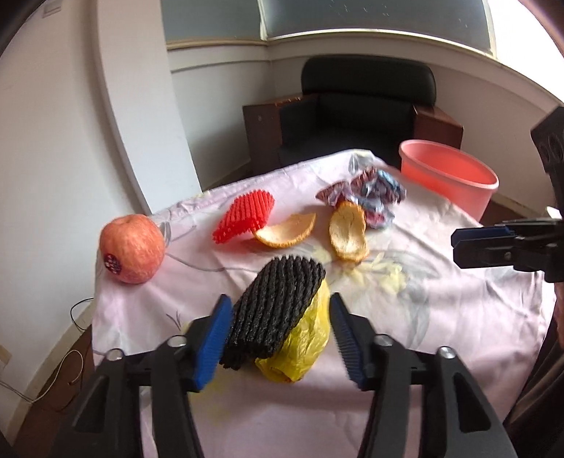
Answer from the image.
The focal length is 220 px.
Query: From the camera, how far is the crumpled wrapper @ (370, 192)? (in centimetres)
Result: 28.0
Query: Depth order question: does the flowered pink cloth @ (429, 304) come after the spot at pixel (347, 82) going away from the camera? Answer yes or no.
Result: No.
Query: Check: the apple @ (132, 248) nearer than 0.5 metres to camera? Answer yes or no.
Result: Yes.
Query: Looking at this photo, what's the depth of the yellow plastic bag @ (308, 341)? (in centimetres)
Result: 12.9
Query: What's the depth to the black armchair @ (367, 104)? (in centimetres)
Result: 102.7
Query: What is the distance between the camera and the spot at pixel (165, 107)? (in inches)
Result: 27.6
